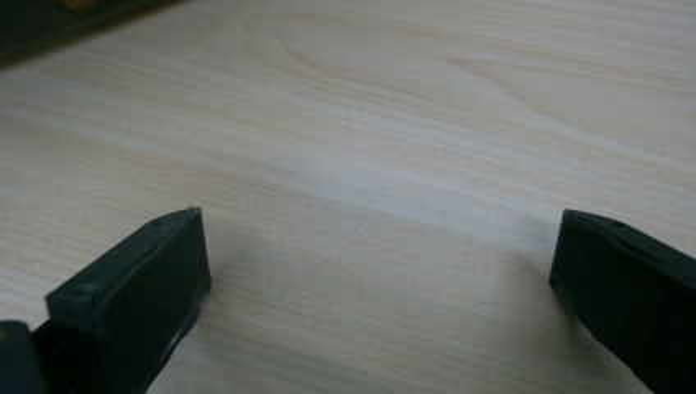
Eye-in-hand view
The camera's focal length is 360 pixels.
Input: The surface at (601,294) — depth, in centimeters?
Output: 7.2cm
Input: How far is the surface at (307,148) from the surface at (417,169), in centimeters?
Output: 3.7cm
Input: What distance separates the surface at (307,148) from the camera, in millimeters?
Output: 118mm
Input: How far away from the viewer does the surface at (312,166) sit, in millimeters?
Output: 115mm
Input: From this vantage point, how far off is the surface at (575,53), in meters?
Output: 0.138m
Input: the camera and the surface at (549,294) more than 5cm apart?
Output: yes
